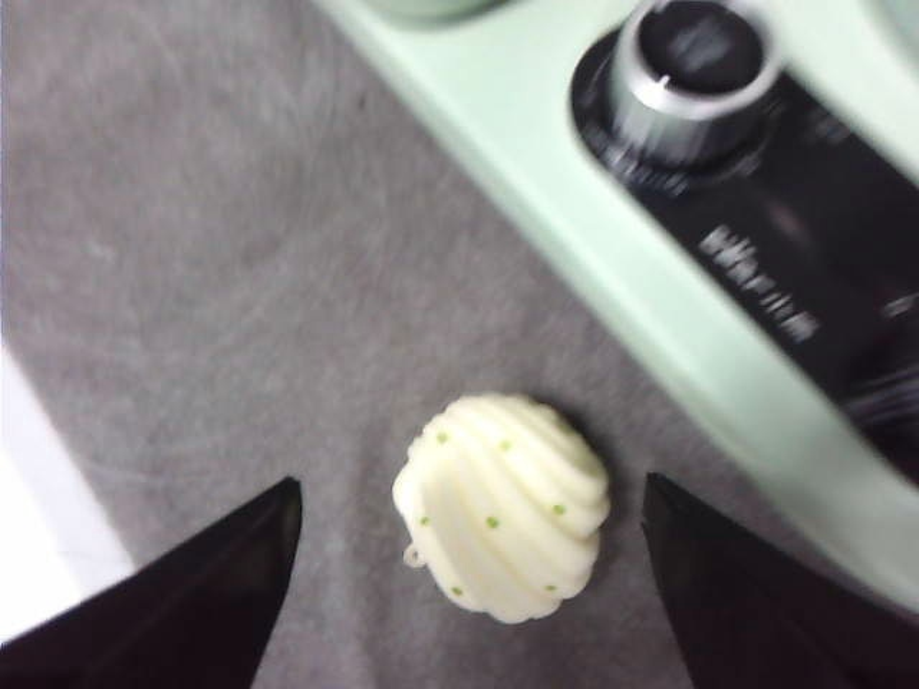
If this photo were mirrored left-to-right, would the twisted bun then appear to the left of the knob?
no

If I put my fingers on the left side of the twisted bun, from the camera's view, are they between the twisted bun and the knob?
no

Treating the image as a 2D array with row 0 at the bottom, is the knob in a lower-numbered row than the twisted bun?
no

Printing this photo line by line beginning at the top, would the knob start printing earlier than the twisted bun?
yes

